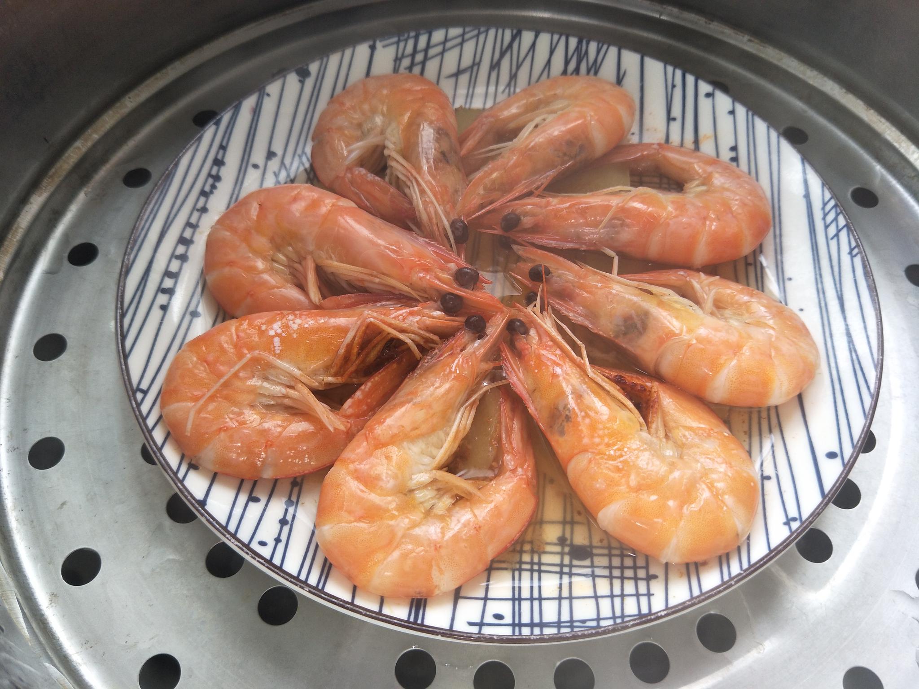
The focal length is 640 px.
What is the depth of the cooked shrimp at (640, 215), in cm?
20.3
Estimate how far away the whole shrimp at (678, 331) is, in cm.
18.0
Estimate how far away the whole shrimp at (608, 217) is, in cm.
20.3
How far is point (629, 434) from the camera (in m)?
0.15
